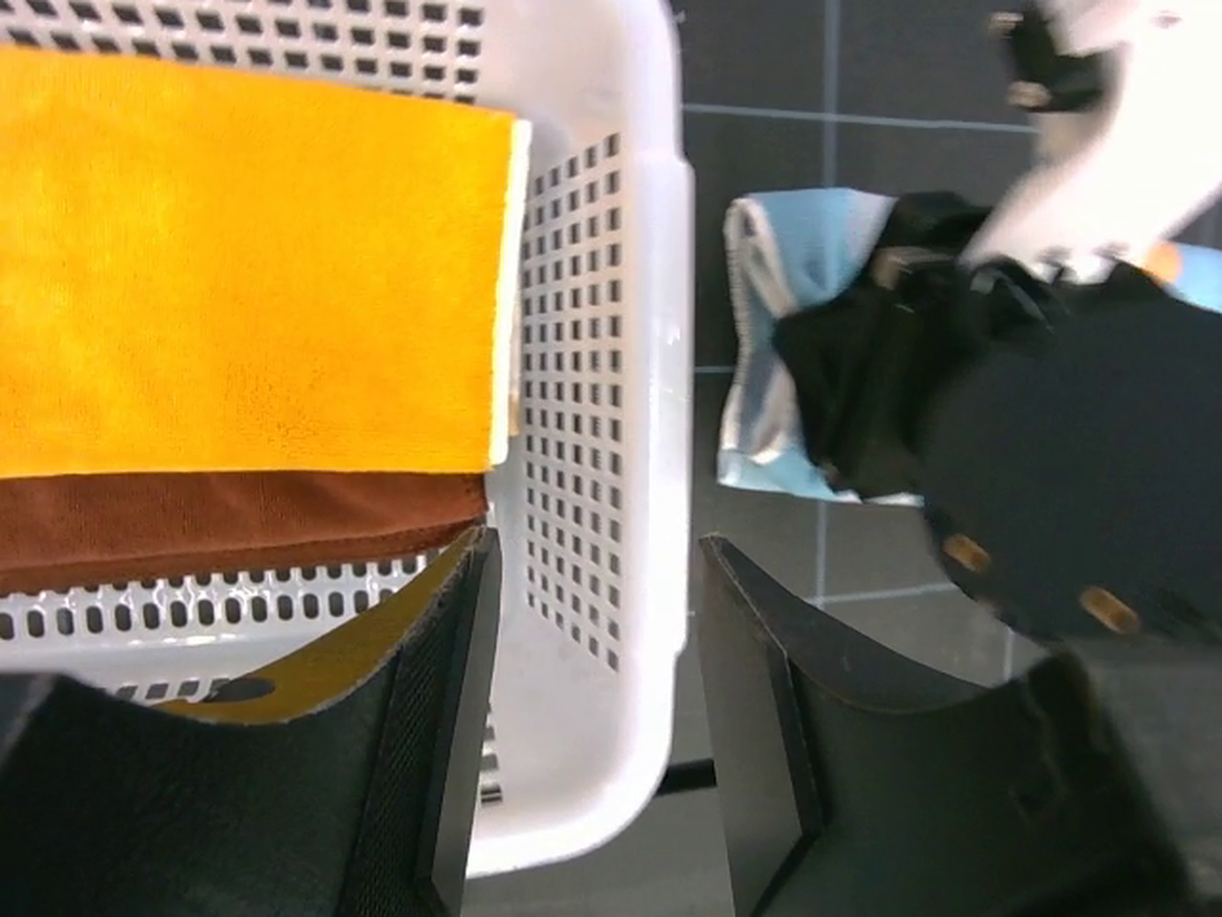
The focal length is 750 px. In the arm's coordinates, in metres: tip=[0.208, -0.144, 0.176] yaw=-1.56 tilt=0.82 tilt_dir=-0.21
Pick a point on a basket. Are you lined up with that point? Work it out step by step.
Basket: at (592, 482)
Going straight down, the gripper lands at: (510, 479)
Gap right in the picture ≈ 0.019 m
Gap up in the picture ≈ 0.005 m
Picture right, in the arm's axes = (cos(yaw), sin(yaw)) = (cos(-1.56), sin(-1.56)) = (0.011, -1.000)
Picture up, in the arm's axes = (-sin(yaw), cos(yaw)) = (1.000, 0.011)
Move = gap right * picture right + gap up * picture up = 0.019 * (0.011, -1.000) + 0.005 * (1.000, 0.011) = (0.005, -0.019) m
New position = tip + move = (0.208, -0.144) + (0.005, -0.019) = (0.213, -0.163) m
Length of the move = sqrt(0.005^2 + (-0.019)^2) = 0.01965 m
Lined up (within 0.02 m)? 0.01965 < 0.02, so yes
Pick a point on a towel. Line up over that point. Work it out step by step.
Towel: at (260, 268)
Going straight down, the gripper lands at: (510, 479)
Gap right in the picture ≈ -0.082 m
Gap up in the picture ≈ 0.072 m
Picture right, in the arm's axes = (cos(yaw), sin(yaw)) = (cos(-1.56), sin(-1.56)) = (0.011, -1.000)
Picture up, in the arm's axes = (-sin(yaw), cos(yaw)) = (1.000, 0.011)
Move = gap right * picture right + gap up * picture up = -0.082 * (0.011, -1.000) + 0.072 * (1.000, 0.011) = (0.071, 0.083) m
New position = tip + move = (0.208, -0.144) + (0.071, 0.083) = (0.279, -0.061) m
Length of the move = sqrt(0.071^2 + 0.083^2) = 0.109 m
Lined up already (within 0.02 m)? 0.109 >= 0.02, so no
